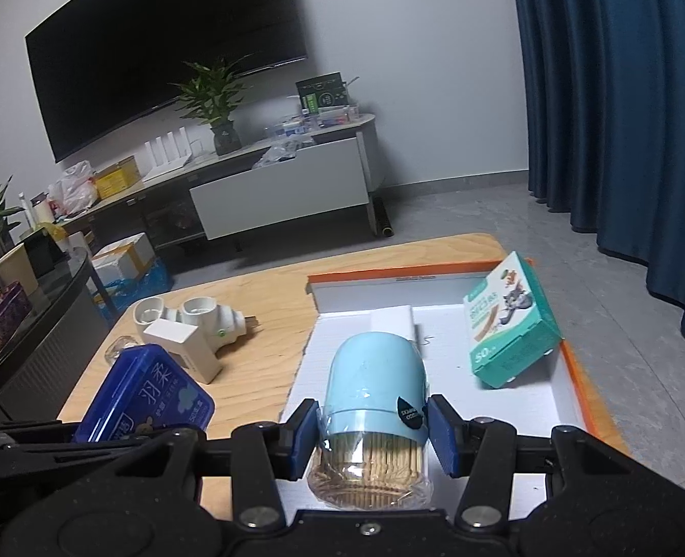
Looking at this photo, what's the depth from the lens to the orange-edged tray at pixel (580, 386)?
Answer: Approximately 20.0 cm.
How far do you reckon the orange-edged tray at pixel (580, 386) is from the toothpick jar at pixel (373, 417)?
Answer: Approximately 16.2 cm.
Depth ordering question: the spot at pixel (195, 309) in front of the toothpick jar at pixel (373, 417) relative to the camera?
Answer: No.
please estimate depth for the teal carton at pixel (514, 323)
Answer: Approximately 25.1 cm.
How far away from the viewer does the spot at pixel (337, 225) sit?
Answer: Approximately 161.1 cm.
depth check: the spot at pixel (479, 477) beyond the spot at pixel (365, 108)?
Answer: No.
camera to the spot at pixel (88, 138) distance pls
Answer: Approximately 146.4 cm.
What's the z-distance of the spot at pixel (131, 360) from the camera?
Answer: Approximately 16.5 cm.
